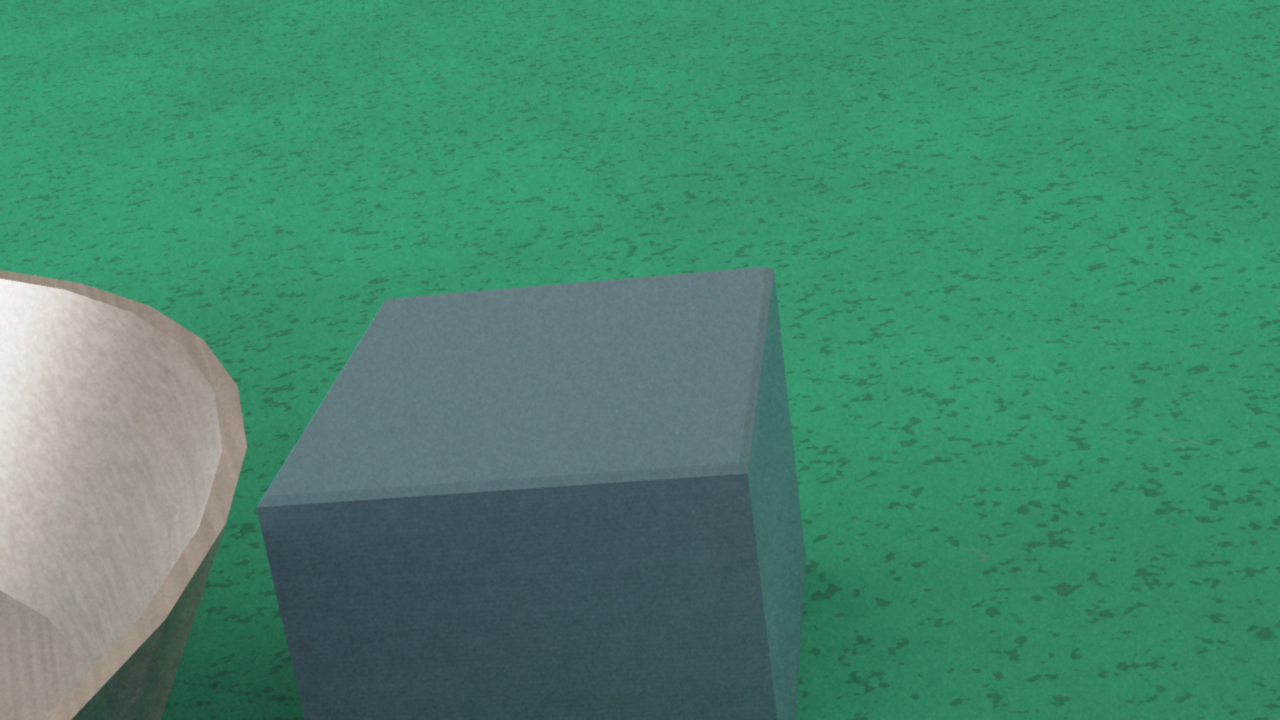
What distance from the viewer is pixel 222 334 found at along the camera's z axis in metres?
0.412

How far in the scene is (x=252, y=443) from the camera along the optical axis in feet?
1.170

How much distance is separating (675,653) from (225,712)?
0.260 ft

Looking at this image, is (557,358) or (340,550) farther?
(557,358)

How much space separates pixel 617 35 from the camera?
0.620 m

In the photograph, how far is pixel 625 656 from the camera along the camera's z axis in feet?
0.734

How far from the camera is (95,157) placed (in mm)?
563

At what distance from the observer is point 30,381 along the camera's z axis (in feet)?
1.009

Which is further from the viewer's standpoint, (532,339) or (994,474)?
(994,474)

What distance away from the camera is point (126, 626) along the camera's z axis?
0.876ft

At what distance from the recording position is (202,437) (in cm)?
25.6

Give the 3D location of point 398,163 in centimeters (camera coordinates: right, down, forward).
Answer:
(-6.3, -5.2, 51.6)

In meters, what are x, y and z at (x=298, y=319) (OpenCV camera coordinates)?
(-0.072, -0.009, 0.415)

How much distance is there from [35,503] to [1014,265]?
19.3 centimetres

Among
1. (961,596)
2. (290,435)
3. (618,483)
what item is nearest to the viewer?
(618,483)

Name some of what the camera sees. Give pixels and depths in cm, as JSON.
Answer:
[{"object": "block", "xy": [549, 509], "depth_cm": 21.7}]

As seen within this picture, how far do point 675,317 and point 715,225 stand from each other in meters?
0.182
